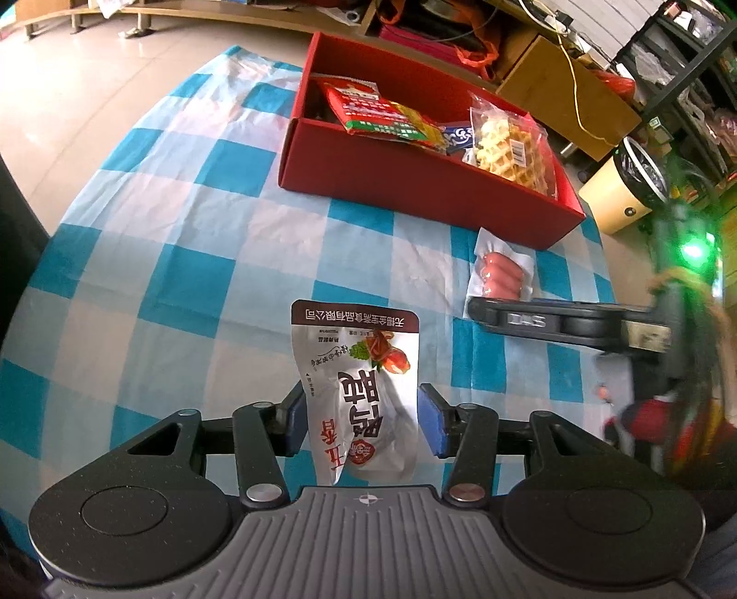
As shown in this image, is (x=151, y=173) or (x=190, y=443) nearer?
(x=190, y=443)

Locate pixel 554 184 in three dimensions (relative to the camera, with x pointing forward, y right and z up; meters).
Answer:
(0.302, 0.194, 0.132)

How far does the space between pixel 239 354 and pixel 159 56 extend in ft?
3.21

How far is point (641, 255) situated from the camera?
104.0cm

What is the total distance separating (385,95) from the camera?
34.0cm

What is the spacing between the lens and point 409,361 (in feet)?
0.52

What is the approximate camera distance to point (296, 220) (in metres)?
0.25

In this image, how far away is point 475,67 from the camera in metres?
0.76

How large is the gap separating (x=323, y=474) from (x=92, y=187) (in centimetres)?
27.0

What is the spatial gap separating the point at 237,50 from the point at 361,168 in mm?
296

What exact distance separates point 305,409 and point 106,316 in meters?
0.15

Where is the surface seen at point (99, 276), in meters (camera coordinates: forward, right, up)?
(0.181, -0.181, 0.024)

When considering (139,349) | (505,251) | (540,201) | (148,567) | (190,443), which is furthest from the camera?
(505,251)

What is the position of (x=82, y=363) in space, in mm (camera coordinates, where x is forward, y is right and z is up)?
(160, -179, -32)

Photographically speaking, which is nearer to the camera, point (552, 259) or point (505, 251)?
point (505, 251)

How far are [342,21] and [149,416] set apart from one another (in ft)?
3.37

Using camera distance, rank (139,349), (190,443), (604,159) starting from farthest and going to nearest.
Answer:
(604,159) → (139,349) → (190,443)

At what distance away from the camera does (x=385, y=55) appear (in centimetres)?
29.5

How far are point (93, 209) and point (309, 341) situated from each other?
0.693 ft

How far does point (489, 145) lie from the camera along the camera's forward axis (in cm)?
28.5

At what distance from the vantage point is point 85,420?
150mm

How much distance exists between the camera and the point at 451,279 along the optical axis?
27.7 centimetres

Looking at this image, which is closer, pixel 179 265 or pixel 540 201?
pixel 179 265
